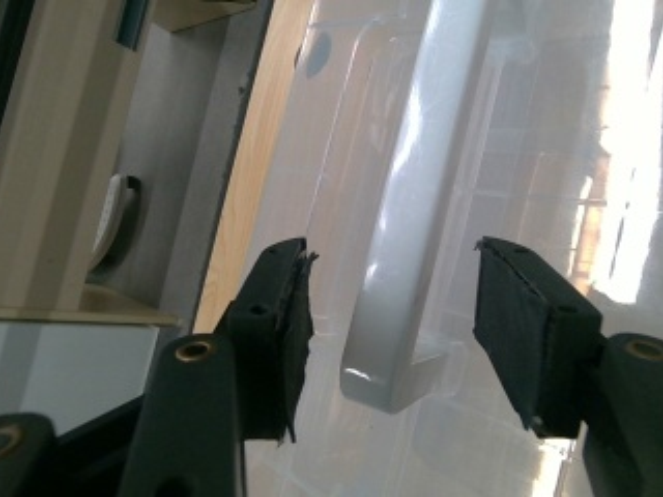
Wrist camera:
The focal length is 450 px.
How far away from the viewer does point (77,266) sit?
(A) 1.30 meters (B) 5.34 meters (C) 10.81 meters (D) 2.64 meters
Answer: (A)
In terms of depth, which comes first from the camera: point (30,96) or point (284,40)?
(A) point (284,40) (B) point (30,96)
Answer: (A)
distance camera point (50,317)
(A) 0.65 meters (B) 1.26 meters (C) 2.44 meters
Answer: (B)
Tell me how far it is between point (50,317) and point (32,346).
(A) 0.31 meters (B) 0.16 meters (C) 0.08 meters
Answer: (C)
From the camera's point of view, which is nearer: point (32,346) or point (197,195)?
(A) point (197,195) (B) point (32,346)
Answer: (B)
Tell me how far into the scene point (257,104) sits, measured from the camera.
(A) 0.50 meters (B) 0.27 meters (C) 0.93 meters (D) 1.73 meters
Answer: (A)
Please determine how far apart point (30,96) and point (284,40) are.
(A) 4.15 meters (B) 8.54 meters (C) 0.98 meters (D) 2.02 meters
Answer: (C)
